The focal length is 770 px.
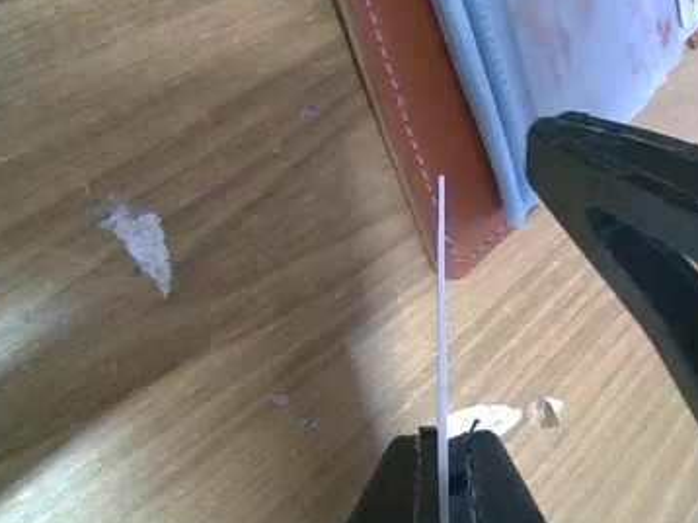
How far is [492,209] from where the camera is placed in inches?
5.73

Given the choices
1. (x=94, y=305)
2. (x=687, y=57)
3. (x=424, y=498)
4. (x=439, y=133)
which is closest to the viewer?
(x=424, y=498)

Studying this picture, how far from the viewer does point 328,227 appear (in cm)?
12.8

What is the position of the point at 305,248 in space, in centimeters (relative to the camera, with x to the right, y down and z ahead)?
(-0.7, -0.2, 12.5)

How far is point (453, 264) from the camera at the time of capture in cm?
14.6

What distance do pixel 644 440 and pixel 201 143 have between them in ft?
0.553

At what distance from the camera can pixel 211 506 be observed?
0.406 ft

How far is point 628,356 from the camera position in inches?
8.02

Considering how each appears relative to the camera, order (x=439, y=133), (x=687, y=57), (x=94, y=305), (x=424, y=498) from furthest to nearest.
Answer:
(x=687, y=57)
(x=439, y=133)
(x=94, y=305)
(x=424, y=498)

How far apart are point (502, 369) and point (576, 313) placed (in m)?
0.029

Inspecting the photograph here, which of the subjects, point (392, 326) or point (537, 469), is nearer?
point (392, 326)

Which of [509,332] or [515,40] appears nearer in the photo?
[515,40]

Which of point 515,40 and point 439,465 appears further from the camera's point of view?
point 515,40

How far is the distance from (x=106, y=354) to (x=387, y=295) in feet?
0.166

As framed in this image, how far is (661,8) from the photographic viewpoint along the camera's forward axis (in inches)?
6.57

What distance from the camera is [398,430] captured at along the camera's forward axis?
0.486 feet

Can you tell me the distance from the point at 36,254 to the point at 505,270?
9.5cm

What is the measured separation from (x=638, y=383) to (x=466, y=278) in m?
0.087

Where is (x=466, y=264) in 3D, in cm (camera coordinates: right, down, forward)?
(2.3, 0.1, 14.9)

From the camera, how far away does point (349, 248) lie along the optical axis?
0.131m

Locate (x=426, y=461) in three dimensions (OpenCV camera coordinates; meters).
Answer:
(0.009, 0.022, 0.085)

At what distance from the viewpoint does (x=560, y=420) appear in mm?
186

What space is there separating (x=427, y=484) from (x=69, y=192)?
0.057 meters
